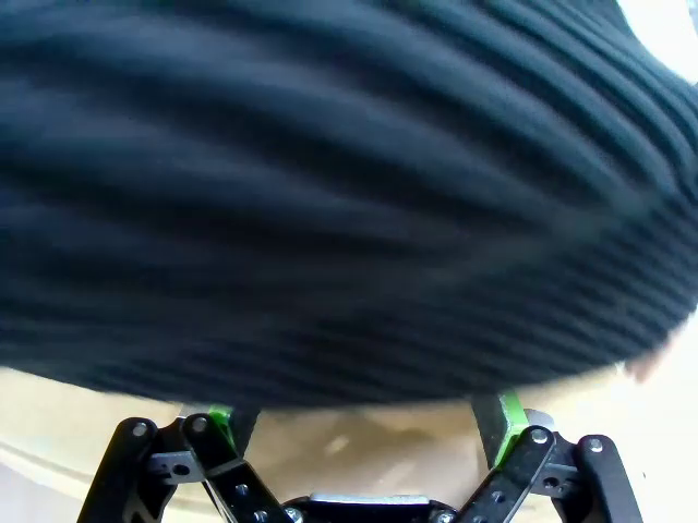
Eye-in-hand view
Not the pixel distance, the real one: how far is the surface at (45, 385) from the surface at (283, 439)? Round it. 20cm
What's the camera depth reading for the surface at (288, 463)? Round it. 22cm
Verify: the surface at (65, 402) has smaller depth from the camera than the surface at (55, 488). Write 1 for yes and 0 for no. 0
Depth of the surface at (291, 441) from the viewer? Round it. 23cm
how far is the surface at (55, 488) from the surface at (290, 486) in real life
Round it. 17cm
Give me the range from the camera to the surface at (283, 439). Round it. 23cm
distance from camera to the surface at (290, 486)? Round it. 21cm
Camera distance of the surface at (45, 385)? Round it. 24cm
